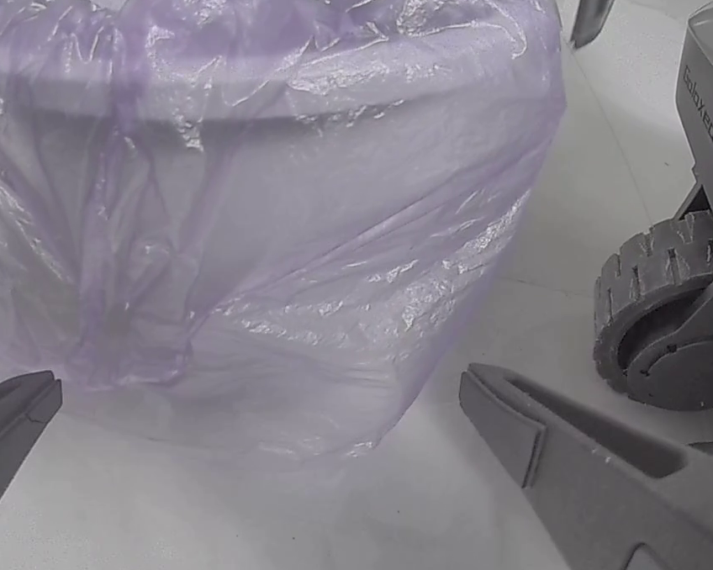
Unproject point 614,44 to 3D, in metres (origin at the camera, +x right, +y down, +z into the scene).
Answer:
(0.512, -0.407, 0.708)

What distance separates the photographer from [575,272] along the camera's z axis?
37.4cm

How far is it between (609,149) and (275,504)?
19.73 inches

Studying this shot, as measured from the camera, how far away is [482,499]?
0.26 meters

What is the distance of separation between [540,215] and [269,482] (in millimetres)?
329

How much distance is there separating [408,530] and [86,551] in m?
0.17

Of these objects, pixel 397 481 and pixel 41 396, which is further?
pixel 397 481

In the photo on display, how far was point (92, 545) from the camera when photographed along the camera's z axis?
0.21m

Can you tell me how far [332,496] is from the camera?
252mm

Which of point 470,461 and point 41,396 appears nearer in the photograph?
point 41,396

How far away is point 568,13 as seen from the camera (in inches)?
32.35

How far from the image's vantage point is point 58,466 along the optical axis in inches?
8.97

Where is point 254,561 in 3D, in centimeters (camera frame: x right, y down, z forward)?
(-4.6, 15.2, 22.4)

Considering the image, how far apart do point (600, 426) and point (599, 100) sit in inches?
24.84

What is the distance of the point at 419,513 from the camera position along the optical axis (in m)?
0.25

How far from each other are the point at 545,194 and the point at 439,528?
0.32 m

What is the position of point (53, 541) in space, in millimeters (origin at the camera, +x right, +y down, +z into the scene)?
(-156, 158, 202)

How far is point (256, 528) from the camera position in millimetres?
234

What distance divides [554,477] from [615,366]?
24.9cm

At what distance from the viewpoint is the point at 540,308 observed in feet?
1.15
